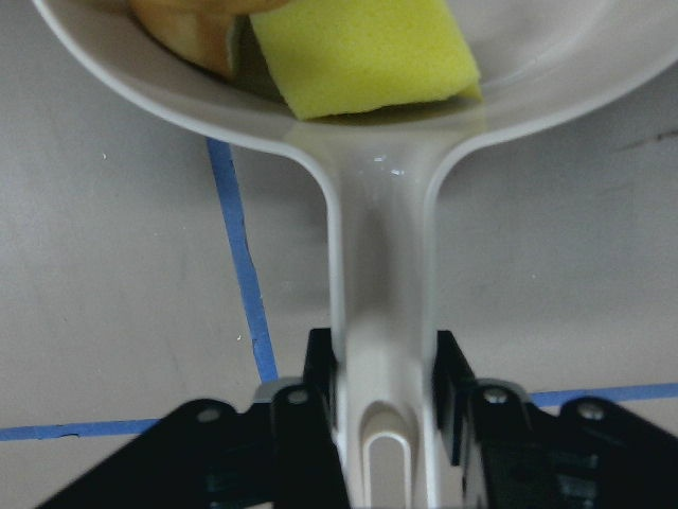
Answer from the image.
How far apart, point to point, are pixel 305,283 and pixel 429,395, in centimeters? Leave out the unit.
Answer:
10.8
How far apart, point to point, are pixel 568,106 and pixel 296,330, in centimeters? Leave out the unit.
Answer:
16.3
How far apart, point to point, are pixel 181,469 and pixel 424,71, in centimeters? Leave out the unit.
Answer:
12.2
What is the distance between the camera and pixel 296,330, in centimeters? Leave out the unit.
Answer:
24.6
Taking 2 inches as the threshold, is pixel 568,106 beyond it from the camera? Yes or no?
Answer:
Yes.
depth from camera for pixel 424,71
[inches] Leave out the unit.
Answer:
5.8
